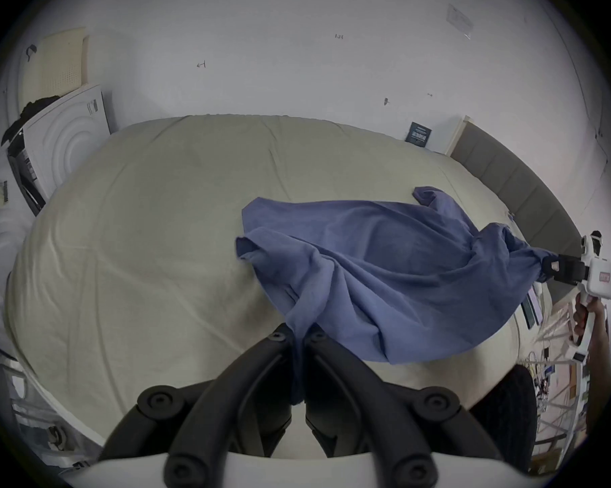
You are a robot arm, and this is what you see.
Looking at this photo, what's the depth of the surface at (194,149)? Answer in cm. Roughly is fine. Digits only.
44
depth from camera for the shirt at (378,269)
Answer in cm. Roughly is fine. Digits only.
24
How much deeper does the surface at (150,205) sit in the image than the surface at (170,316)? Answer in cm. Roughly is fine. Digits only.
10
What's the straight distance from the surface at (382,236) over to the shirt at (378,269)? Answer in cm. Roughly is fine. Digits only.
7
Pick the nearer of the surface at (237,197) and the surface at (382,236).
surface at (382,236)
From the surface at (438,212), how far is the surface at (237,197)? Answer in cm. Roughly is fine. Digits only.
40
Estimate the distance from the camera to the surface at (319,98). Answer in cm. Roughly is fine. Digits only.
79
depth of the surface at (438,212)
Answer in cm. Roughly is fine. Digits only.
32
